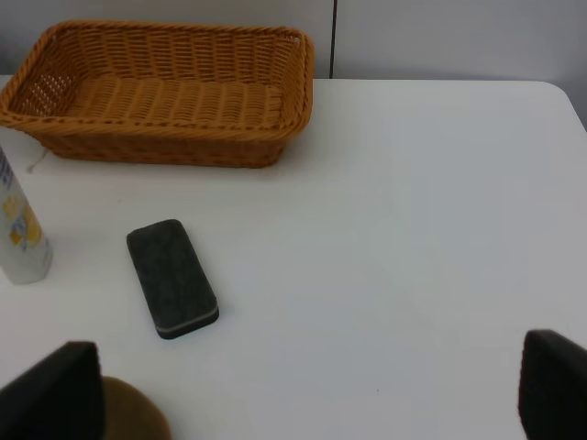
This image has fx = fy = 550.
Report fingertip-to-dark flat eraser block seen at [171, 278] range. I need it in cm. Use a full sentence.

Measured at the fingertips, my distance to the dark flat eraser block seen at [171, 278] is 34.2 centimetres.

